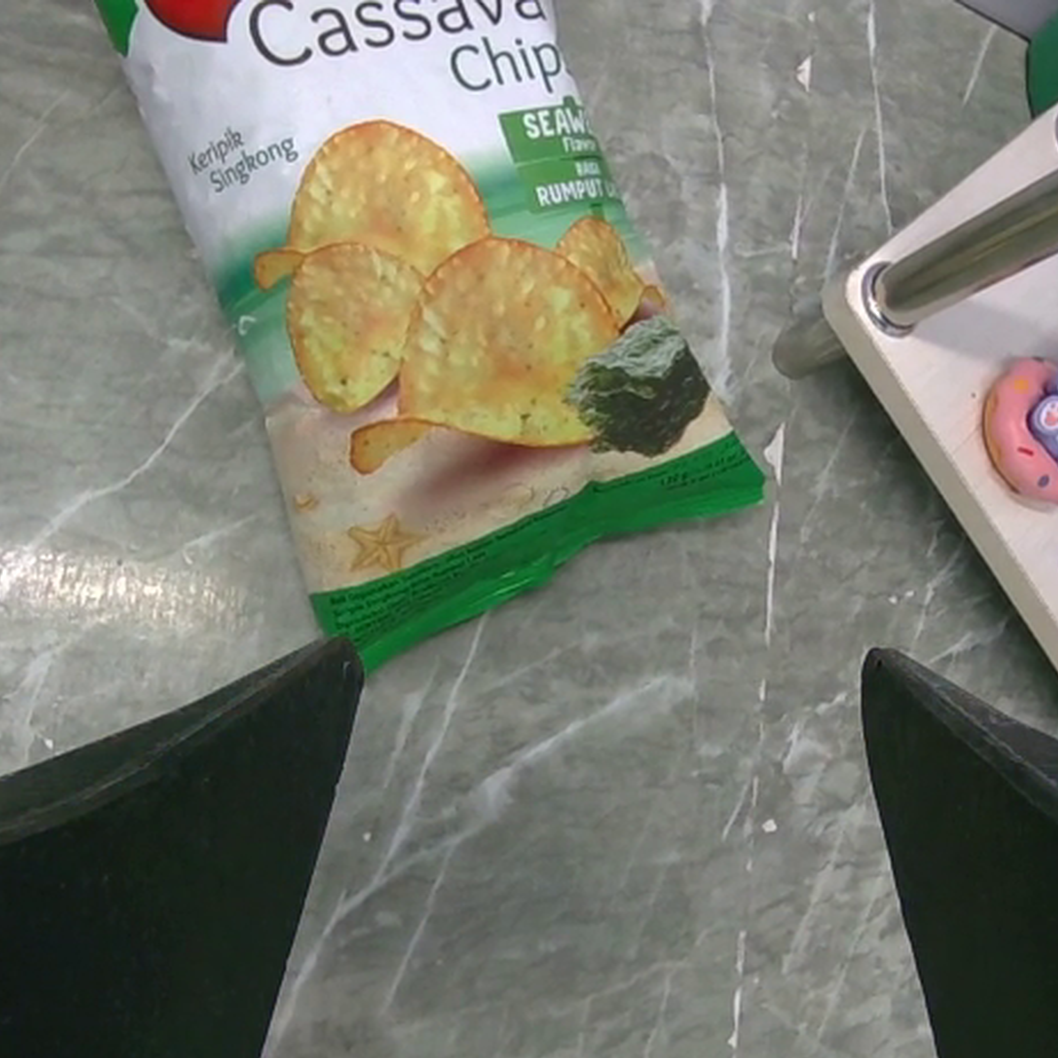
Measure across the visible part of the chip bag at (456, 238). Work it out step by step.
Physical size: about 12.4 cm
Opposite edges: (237, 332), (607, 175)
Size in pixels = sqrt((607 - 237)^2 + (332 - 175)^2) = 402 px
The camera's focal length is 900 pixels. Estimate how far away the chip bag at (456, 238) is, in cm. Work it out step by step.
Distance = focal length * physical size / size in pixels = 900 * 12.4 / 402 = 27.8 cm
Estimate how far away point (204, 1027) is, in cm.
9.9
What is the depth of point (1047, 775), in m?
0.089
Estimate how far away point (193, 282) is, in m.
0.305
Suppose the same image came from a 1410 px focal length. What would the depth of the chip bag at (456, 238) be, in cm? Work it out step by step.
Distance = focal length * physical size / size in pixels = 1410 * 12.4 / 402 = 43.5 cm
